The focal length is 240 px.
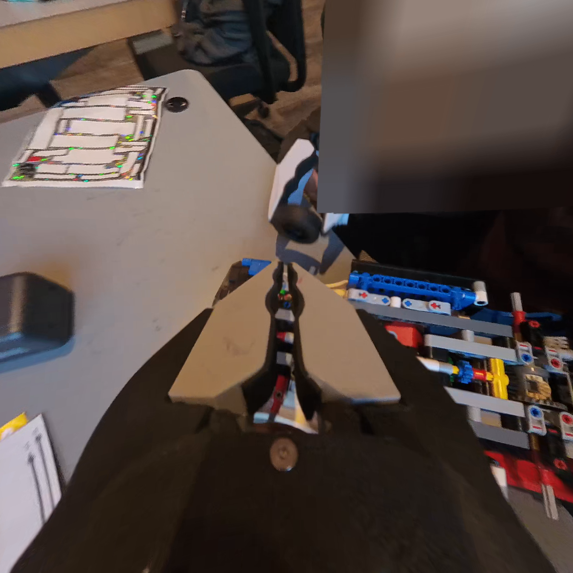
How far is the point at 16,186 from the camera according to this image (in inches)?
11.18

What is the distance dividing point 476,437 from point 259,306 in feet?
0.242

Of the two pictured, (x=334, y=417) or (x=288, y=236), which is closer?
(x=334, y=417)

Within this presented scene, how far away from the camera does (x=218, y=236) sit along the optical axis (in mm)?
269

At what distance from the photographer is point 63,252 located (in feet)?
0.835

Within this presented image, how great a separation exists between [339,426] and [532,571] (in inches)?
1.40

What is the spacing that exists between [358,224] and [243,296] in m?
0.303

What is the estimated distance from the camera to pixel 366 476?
0.153 feet

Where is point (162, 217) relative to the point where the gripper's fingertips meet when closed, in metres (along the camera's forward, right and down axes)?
(0.123, -0.142, -0.064)

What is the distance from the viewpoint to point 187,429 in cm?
5.8

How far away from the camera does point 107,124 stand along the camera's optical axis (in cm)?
32.7

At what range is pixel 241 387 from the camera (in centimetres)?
6.7

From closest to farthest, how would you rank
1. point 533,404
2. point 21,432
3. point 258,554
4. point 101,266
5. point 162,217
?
point 258,554 → point 533,404 → point 21,432 → point 101,266 → point 162,217

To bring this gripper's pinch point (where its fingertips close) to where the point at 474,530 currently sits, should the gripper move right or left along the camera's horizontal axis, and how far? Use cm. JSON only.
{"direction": "right", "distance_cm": 3.2}

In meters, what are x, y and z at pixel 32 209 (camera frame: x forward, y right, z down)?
(0.273, -0.289, -0.087)

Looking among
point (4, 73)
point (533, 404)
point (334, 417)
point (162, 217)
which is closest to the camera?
point (334, 417)

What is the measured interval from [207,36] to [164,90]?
585 mm

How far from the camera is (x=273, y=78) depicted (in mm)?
752

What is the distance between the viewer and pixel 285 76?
81.6cm

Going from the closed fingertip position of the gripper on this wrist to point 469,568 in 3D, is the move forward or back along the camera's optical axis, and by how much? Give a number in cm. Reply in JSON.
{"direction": "back", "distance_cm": 11.5}

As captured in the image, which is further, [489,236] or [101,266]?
[489,236]

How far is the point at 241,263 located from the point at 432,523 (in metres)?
0.185

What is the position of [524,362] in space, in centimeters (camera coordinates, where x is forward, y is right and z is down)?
(15.4, 15.2, 4.8)

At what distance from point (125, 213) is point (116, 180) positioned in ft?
0.162

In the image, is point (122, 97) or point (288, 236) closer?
point (288, 236)

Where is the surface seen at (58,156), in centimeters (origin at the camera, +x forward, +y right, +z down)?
(30.3, -28.8, -16.4)

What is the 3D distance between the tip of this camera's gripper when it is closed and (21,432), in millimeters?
250
